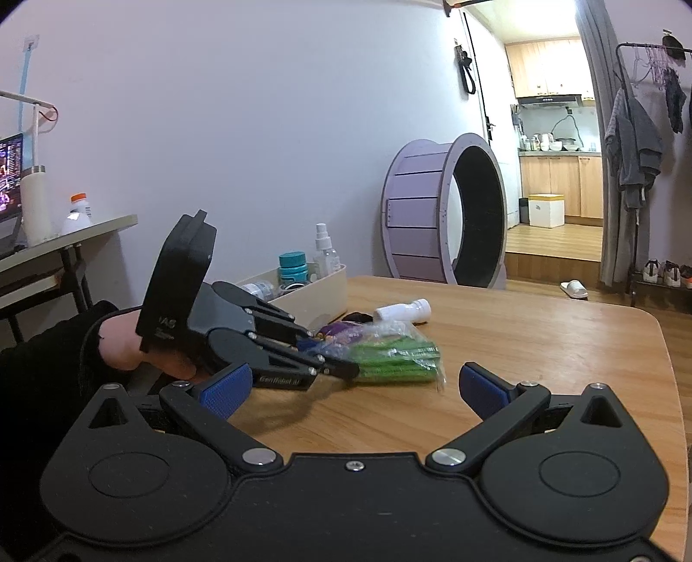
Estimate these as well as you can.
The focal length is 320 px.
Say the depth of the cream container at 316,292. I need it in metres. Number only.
0.432
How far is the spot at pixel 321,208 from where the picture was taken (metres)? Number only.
1.219
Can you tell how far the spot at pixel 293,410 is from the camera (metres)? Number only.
0.285
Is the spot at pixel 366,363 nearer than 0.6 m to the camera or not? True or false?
true
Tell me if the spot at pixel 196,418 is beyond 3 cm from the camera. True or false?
true
